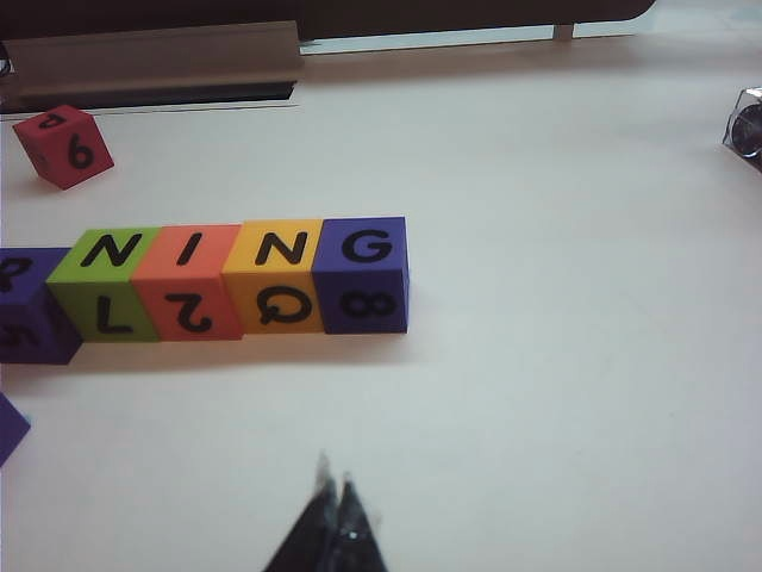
how far is the purple cube at (38, 334) off the gripper centerline, left or right (cm)? No need to be exact.
left 20 centimeters
how far ahead along the gripper direction is the purple cube at (38, 334)
(Unit: cm) No need to be exact.
19 centimeters
In the approach direction, what's the distance between the fingertips and the green block at (91, 286) (cm)? No need to be exact.
20 centimeters
Is the green block at (91, 286) left or right of the robot hand?
left
